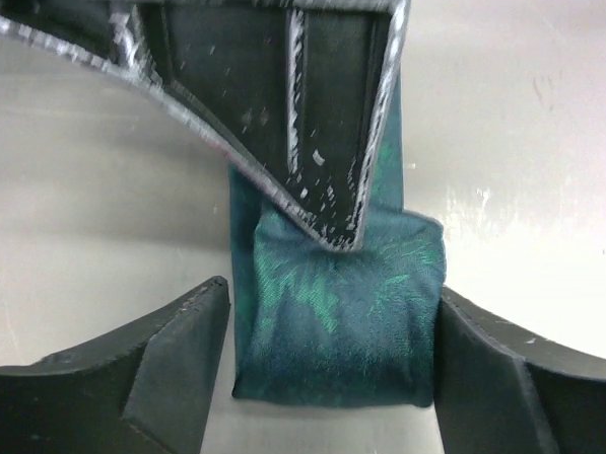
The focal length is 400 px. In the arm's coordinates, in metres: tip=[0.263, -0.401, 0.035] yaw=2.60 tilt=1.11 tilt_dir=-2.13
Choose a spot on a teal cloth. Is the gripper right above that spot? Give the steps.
Teal cloth: pixel (334, 327)
Where the gripper would land: (320, 285)
Error right in the picture ~ 0.003 m
Error up in the picture ~ -0.015 m
Picture right, in the arm's axes = (cos(yaw), sin(yaw)) = (cos(2.60), sin(2.60)) = (-0.857, 0.516)
Picture up, in the arm's axes = (-sin(yaw), cos(yaw)) = (-0.516, -0.857)
Move = error right * picture right + error up * picture up = 0.003 * (-0.857, 0.516) + (-0.015) * (-0.516, -0.857) = (0.005, 0.014) m
New position = tip + move = (0.263, -0.401) + (0.005, 0.014) = (0.268, -0.387) m
Distance to move = sqrt(0.005**2 + 0.014**2) = 0.015 m
Lined up (within 0.02 m)? 0.015 < 0.02, so yes
